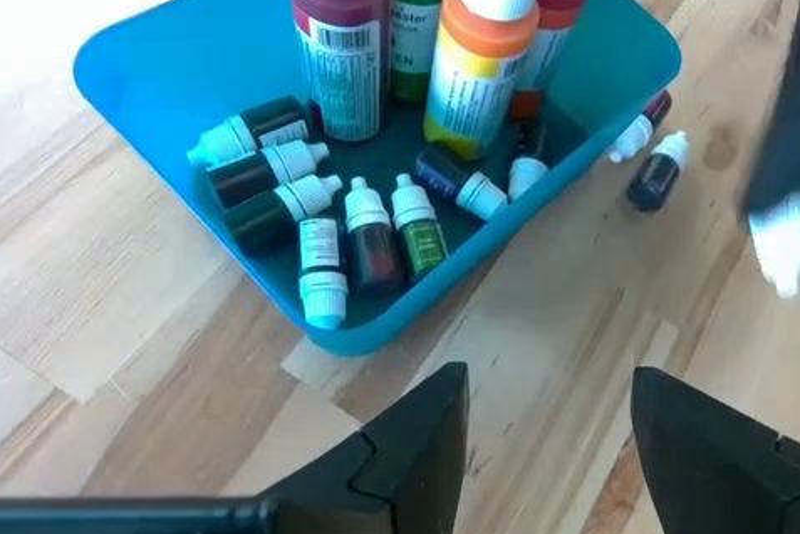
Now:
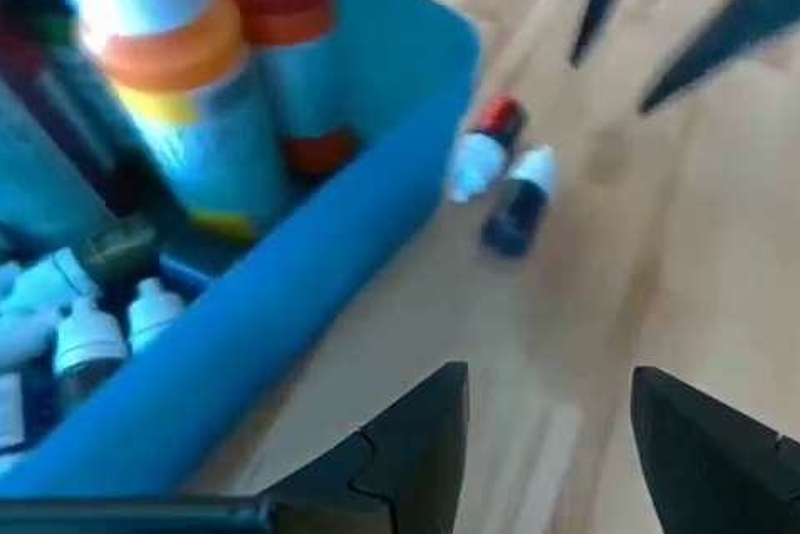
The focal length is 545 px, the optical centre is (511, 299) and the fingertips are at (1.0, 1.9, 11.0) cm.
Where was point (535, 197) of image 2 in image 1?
[672, 171]
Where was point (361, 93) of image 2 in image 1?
[567, 64]
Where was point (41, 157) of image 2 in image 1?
[369, 76]
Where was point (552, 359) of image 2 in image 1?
[662, 289]
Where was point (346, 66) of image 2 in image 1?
[568, 47]
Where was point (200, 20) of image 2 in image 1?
[524, 15]
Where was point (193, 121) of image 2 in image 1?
[489, 77]
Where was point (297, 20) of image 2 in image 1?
[564, 15]
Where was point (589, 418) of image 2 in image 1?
[682, 336]
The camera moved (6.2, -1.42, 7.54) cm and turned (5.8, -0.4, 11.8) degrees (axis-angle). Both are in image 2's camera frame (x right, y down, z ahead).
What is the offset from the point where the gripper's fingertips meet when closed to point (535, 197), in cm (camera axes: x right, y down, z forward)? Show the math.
Same point in image 1: (672, 171)
Lens distortion: small
With the camera's turn undone = (672, 171) rotated by (-5.8, 0.4, -11.8) degrees = (649, 198)
Parallax in x = 649 − 535 = 114 px
Pixels from centre = 649 − 511 = 138 px
Depth = (focal length × move right − pixels from centre × move ahead) ÷ parallax = (545 × 6.2 − 138 × 7.54) ÷ 114 = (3379 − 1040.52) ÷ 114 = 2338.48 ÷ 114 = 20.5 cm
Right of the camera = (x − centre x) × depth ÷ focal length = (535 − 511) × 20.5 ÷ 545 = 0.9 cm
Down from the camera = (y − centre y) × depth ÷ focal length = (197 − 299) × 20.5 ÷ 545 = -3.8 cm
From the fingertips = (right, down, depth) − fingertips = (0.9, -3.8, 20.5) − (1.0, 1.9, 11.0) = (-0.1, -5.7, 9.5) cm
Between the fingers? no
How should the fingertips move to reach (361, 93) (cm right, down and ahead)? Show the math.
Same point in image 1: (567, 64)
Lens distortion: small
With the camera's turn undone = (567, 64) rotated by (-5.8, 0.4, -11.8) degrees = (527, 120)
Parallax in x = 527 − 361 = 166 px
Pixels from centre = 527 − 511 = 16 px
Depth = (focal length × move right − pixels from centre × move ahead) ÷ parallax = (545 × 6.2 − 16 × 7.54) ÷ 166 = (3379 − 120.64) ÷ 166 = 3258.36 ÷ 166 = 19.6 cm
Right of the camera = (x − centre x) × depth ÷ focal length = (361 − 511) × 19.6 ÷ 545 = -5.4 cm
Down from the camera = (y − centre y) × depth ÷ focal length = (93 − 299) × 19.6 ÷ 545 = -7.4 cm
From the fingertips = (right, down, depth) − fingertips = (-5.4, -7.4, 19.6) − (1.0, 1.9, 11.0) = (-6.4, -9.3, 8.6) cm
Between the fingers? no
